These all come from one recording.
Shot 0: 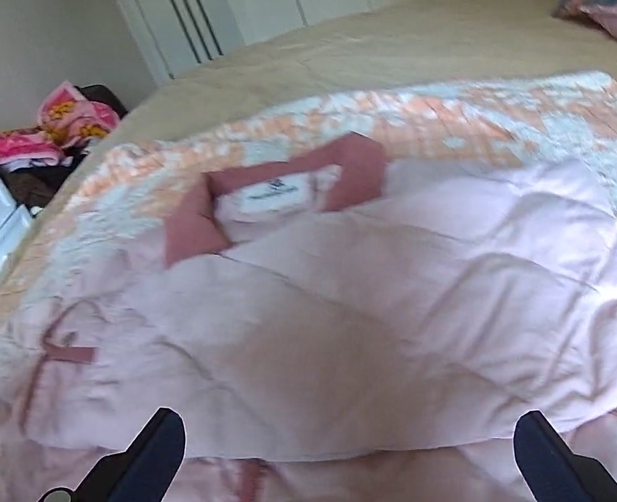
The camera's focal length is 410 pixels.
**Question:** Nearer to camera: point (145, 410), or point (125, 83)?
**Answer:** The closer one is point (145, 410).

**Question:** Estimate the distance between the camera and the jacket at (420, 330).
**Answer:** It's roughly 209 millimeters from the lens.

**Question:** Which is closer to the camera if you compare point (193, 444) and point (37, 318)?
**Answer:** Point (193, 444), I think.

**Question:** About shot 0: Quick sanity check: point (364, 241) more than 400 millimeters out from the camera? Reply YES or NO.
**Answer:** NO

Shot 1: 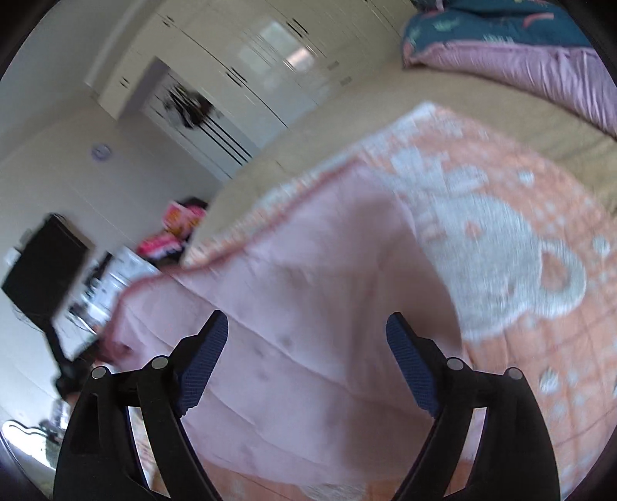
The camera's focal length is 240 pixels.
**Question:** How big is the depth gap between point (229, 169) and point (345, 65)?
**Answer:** Around 1437 millimeters deeper.

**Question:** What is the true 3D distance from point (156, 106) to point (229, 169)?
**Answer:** About 1541 millimeters, straight-line.

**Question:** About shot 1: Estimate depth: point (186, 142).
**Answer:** Approximately 2826 millimeters.

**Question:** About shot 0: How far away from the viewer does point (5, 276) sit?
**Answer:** About 623 millimeters from the camera.

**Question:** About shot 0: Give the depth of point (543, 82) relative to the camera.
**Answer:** 513 millimeters or so.

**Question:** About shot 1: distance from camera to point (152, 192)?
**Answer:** I'd say 2180 millimeters.

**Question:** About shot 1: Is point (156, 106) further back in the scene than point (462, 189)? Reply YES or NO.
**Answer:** YES

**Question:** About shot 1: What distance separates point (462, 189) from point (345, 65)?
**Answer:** That's roughly 2340 millimeters.

